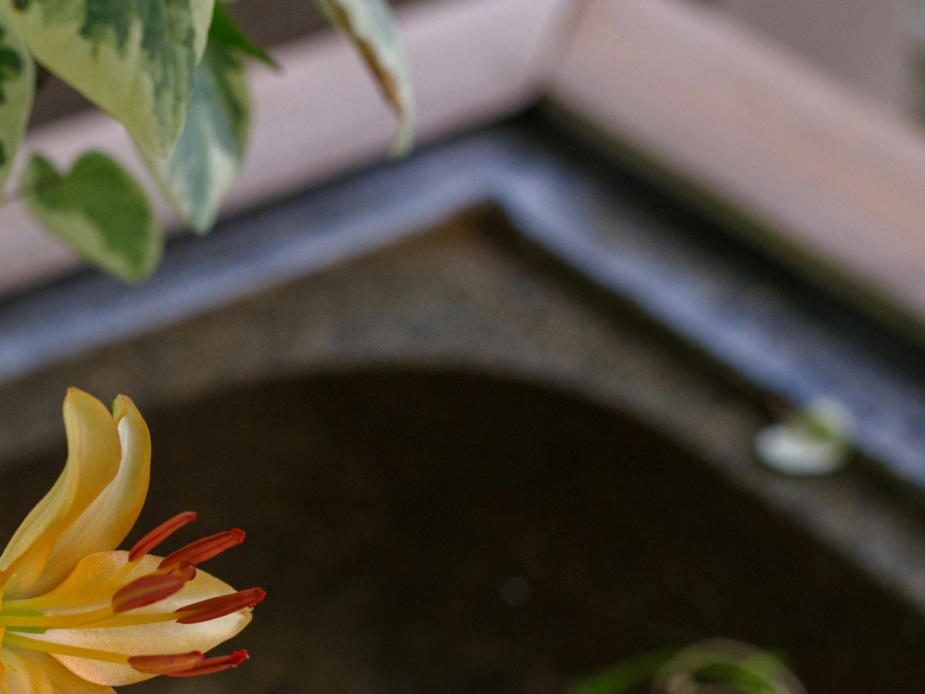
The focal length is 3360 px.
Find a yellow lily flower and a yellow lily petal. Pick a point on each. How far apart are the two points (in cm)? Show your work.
Yellow lily flower: pixel (92, 624), depth ≈ 82.6 cm
Yellow lily petal: pixel (66, 493), depth ≈ 81.5 cm
Gap across the image ≈ 3.2 cm
Depth gap = 82.6 − 81.5 = 1.1 cm
Straight-line distance = √(gap across the image² + depth gap²) = √(3.2² + 1.1²) = 3.4 cm
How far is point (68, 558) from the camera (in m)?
0.830
